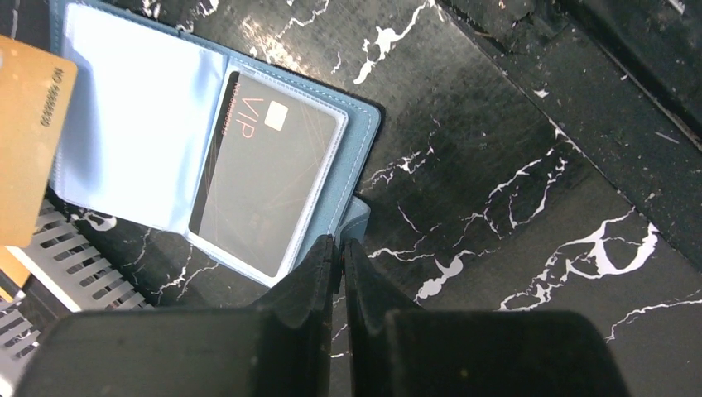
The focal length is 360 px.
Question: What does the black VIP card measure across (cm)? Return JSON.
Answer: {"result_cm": 5.3}

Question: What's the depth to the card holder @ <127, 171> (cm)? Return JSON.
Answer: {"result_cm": 17.7}

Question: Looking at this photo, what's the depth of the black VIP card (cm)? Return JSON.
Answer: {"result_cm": 16.3}

